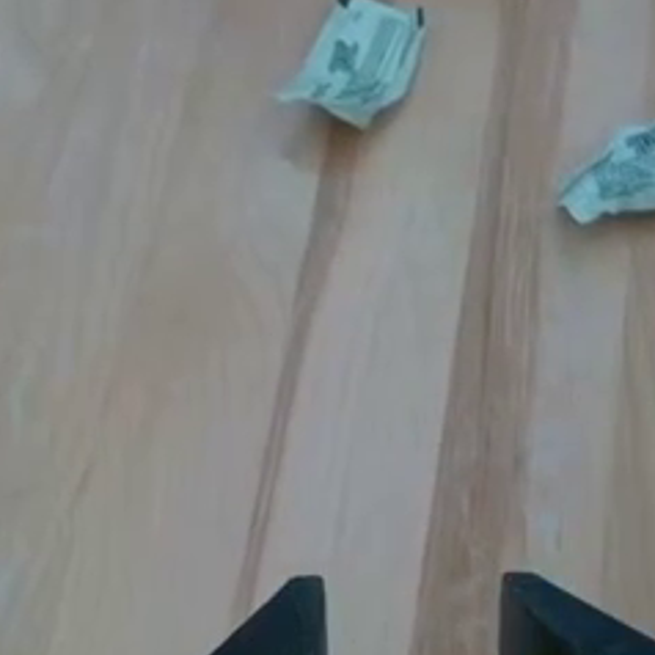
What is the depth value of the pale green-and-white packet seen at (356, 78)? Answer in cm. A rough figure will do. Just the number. 28
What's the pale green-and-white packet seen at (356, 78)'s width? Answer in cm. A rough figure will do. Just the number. 3
